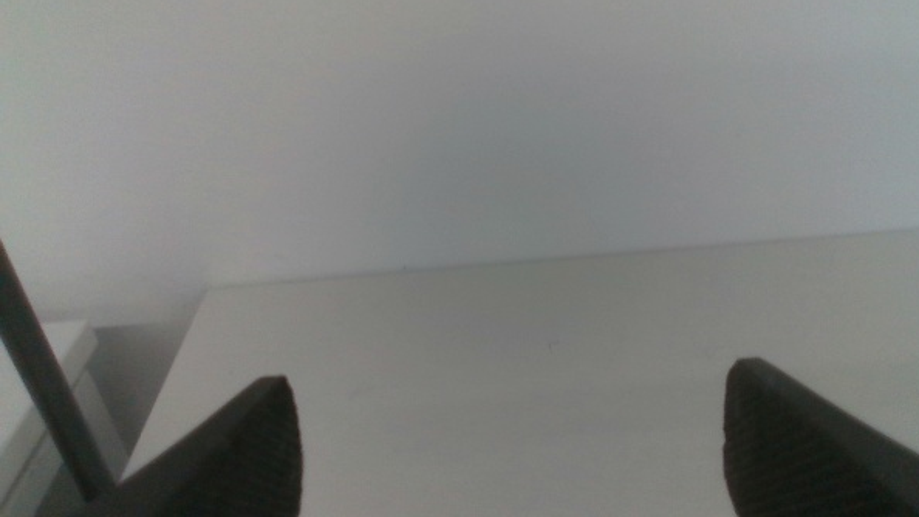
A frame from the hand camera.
> Tell me the along-axis distance from the gripper's tips to the dark pole. In mm, please.
Around 232 mm
> how far sideways is the dark pole from the tool tip
In mm, please.
Left by 255 mm
